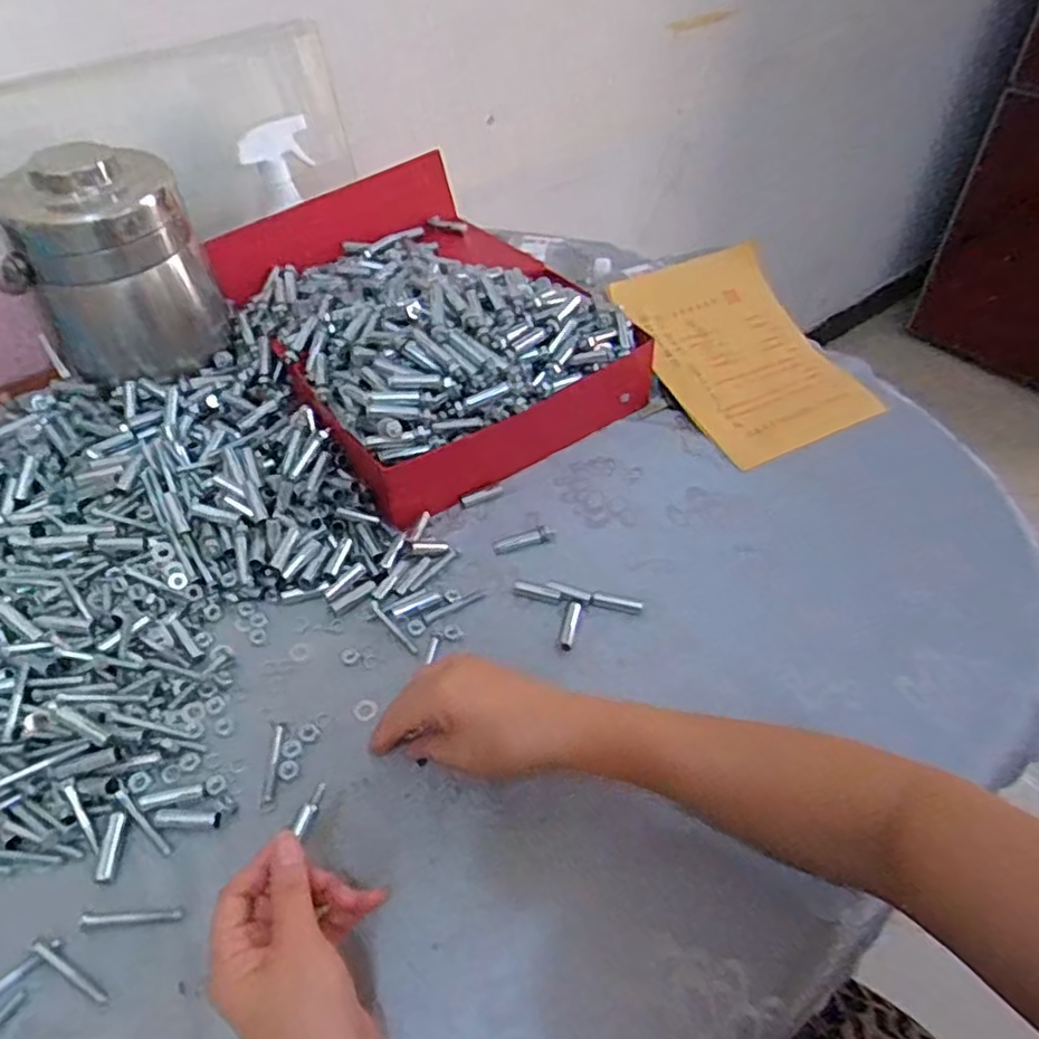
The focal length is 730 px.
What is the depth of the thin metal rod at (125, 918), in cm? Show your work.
Edges: (78, 922), (183, 917)
Physical span ≈ 6.2 cm
Span in pixels = √((183 − 78)² + (922 − 917)²) = 105 px
Distance = focal length × physical span ÷ span in pixels = 730 × 6.2 ÷ 105 = 43.1 cm
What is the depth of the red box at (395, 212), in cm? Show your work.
Edges: (343, 185), (542, 461)
Physical span ≈ 34.2 cm
Span in pixels = √((542 − 343)² + (461 − 185)²) = 340 px
Distance = focal length × physical span ÷ span in pixels = 730 × 34.2 ÷ 340 = 73.4 cm
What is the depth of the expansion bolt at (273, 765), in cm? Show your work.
Edges: (281, 723), (266, 807)
Physical span ≈ 5.7 cm
Span in pixels = √((281 − 266)² + (807 − 723)²) = 85 px
Distance = focal length × physical span ÷ span in pixels = 730 × 5.7 ÷ 85 = 49.0 cm
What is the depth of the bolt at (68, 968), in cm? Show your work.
Edges: (37, 940), (107, 1002)
Physical span ≈ 5.3 cm
Span in pixels = √((107 − 37)² + (1002 − 940)²) = 94 px
Distance = focal length × physical span ÷ span in pixels = 730 × 5.3 ÷ 94 = 41.2 cm
